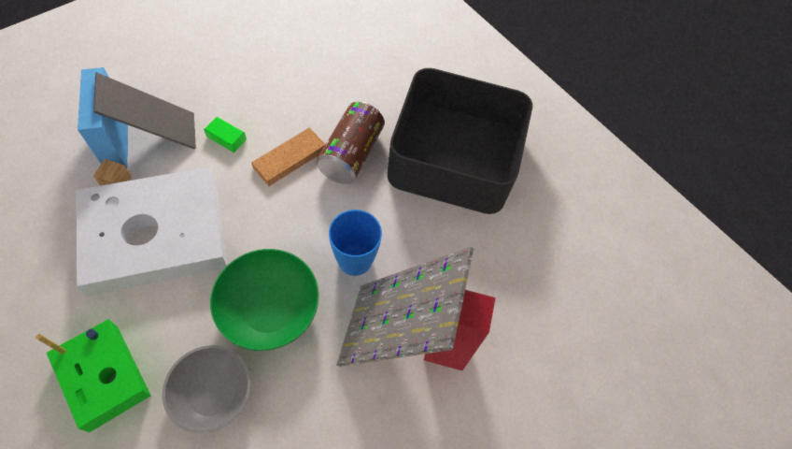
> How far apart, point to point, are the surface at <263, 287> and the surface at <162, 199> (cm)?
19.7 centimetres
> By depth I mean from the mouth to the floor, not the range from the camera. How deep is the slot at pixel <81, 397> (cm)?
0.4 centimetres
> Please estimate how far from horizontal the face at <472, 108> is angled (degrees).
90°
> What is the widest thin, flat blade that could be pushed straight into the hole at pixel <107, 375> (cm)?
2.1 centimetres
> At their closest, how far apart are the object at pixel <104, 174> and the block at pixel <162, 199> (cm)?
0.5 centimetres
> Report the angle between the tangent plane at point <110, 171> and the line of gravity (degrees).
90°
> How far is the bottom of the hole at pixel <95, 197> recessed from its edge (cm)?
0.6 centimetres
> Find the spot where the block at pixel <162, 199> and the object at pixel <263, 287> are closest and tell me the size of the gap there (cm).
2.0 centimetres
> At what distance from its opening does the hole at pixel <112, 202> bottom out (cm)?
0.5 centimetres
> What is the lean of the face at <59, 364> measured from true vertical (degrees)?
90°
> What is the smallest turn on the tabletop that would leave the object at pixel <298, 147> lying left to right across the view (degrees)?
41°
